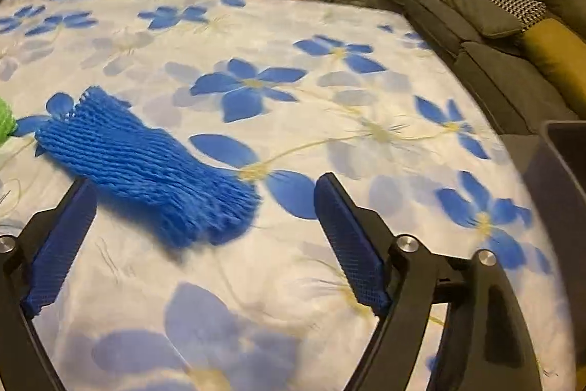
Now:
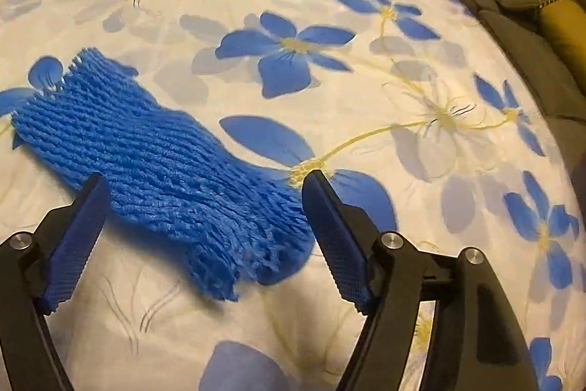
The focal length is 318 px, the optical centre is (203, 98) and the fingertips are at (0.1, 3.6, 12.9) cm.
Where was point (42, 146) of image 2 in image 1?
[59, 151]
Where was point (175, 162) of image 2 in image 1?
[153, 159]
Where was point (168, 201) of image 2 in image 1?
[147, 183]
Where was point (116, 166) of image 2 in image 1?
[113, 163]
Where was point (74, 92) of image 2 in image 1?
[83, 117]
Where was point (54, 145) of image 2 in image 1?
[69, 150]
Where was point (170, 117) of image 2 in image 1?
[152, 133]
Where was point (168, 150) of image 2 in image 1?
[149, 152]
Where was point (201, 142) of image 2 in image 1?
[173, 148]
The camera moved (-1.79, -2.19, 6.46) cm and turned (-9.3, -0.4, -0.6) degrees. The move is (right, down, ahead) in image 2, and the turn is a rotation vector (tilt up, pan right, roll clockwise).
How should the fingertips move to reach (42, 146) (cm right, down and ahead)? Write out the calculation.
Same point in image 1: (59, 151)
Lens distortion: large, but it has little effect on this depth
Without the rotation = (59, 151) rotated by (9.3, 0.4, 0.6) degrees = (63, 97)
Parallax in y = 97 − 146 = -49 px
Pixels from centre = 97 − 98 = -1 px
Depth = (focal length × move down − pixels from centre × move ahead) ÷ parallax = (318 × (-2.19) − (-1) × 6.46) ÷ (-49) = (-696.42 − (-6.46)) ÷ (-49) = -689.96 ÷ (-49) = 14.1 cm
Right of the camera ≈ -7.9 cm
Down from the camera ≈ 2.3 cm
From the fingertips = (right, down, depth) − fingertips = (-7.9, 2.3, 14.1) − (0.1, 3.6, 12.9) = (-8.0, -1.3, 1.2) cm
Between the fingers? no
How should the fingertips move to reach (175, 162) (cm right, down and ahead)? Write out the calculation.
Same point in image 1: (153, 159)
Lens distortion: small
Without the rotation = (153, 159) rotated by (9.3, 0.4, 0.6) degrees = (156, 106)
Parallax in y = 106 − 162 = -56 px
Pixels from centre = 106 − 98 = 8 px
Depth = (focal length × move down − pixels from centre × move ahead) ÷ parallax = (318 × (-2.19) − 8 × 6.46) ÷ (-56) = (-696.42 − 51.68) ÷ (-56) = -748.1 ÷ (-56) = 13.4 cm
Right of the camera = (x − centre x) × depth ÷ focal length = (175 − 203) × 13.4 ÷ 318 = -1.2 cm
Down from the camera = (y − centre y) × depth ÷ focal length = (162 − 98) × 13.4 ÷ 318 = 2.7 cm
From the fingertips = (right, down, depth) − fingertips = (-1.2, 2.7, 13.4) − (0.1, 3.6, 12.9) = (-1.3, -0.9, 0.5) cm
Between the fingers? maybe
